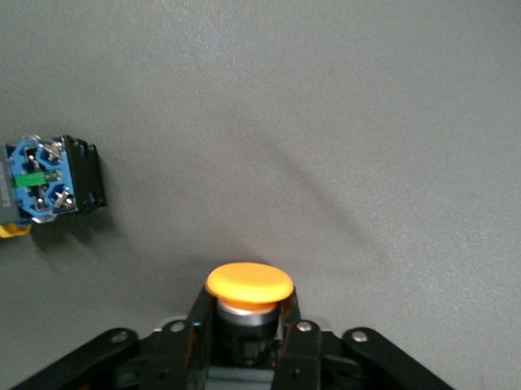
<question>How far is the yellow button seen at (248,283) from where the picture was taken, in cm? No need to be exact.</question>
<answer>14 cm</answer>
